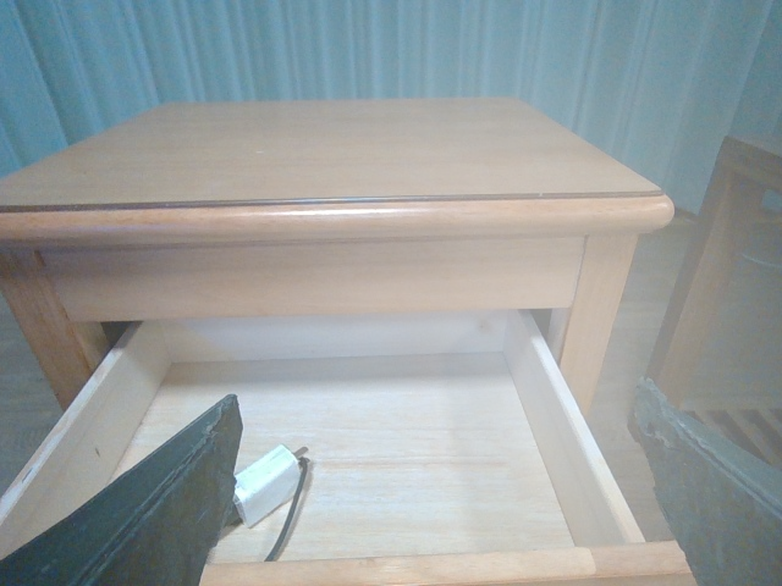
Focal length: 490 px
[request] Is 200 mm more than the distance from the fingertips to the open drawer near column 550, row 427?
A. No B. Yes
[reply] A
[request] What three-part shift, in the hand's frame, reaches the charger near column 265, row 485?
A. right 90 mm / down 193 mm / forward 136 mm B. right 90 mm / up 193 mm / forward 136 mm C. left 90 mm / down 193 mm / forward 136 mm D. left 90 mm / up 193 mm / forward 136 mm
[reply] C
